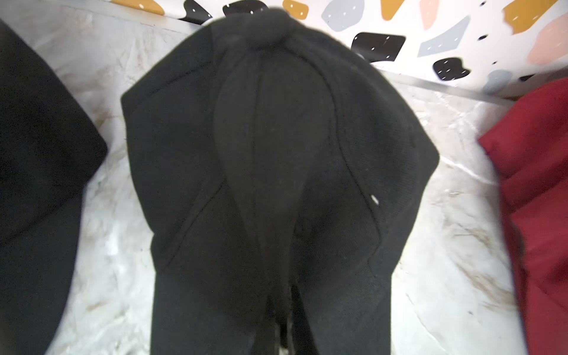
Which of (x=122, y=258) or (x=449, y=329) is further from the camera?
(x=449, y=329)

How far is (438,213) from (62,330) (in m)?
0.312

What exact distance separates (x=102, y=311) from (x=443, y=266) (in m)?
0.278

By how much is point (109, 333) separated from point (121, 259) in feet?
0.146

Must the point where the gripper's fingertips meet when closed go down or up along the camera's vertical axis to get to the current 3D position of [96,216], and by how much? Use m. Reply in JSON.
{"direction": "up", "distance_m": 0.029}

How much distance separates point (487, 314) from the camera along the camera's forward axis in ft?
0.593

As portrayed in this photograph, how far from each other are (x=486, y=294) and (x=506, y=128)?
0.517 feet

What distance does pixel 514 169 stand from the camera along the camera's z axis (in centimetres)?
19.6

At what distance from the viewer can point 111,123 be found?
16.1 cm

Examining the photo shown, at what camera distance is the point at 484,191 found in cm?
21.0

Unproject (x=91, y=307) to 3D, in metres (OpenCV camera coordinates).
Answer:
(-0.128, 0.078, 0.134)

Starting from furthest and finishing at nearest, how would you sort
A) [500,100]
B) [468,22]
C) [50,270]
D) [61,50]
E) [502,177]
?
[500,100], [502,177], [468,22], [61,50], [50,270]

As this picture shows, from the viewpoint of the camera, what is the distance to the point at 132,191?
153mm

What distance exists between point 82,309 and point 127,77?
0.170 m

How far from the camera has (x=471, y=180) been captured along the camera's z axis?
211 millimetres

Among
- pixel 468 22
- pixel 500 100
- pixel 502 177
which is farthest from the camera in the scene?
pixel 500 100

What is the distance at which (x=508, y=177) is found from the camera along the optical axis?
0.204 metres

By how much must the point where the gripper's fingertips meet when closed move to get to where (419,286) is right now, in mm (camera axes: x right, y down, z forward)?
(123, 34, 80)

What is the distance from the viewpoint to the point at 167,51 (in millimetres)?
184

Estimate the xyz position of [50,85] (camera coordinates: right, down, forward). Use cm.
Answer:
(-14.6, -5.9, 12.6)

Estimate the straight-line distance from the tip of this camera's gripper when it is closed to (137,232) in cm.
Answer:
12.0

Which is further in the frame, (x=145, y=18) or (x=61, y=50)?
(x=145, y=18)

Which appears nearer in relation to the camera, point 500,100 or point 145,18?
point 145,18

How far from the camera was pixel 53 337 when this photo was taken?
0.419 ft

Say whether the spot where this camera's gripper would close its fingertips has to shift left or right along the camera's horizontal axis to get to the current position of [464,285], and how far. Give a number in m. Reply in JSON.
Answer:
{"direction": "right", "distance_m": 0.170}

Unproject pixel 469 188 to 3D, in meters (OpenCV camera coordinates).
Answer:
(0.199, 0.003, 0.208)

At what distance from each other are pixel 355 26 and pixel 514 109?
19.5 centimetres
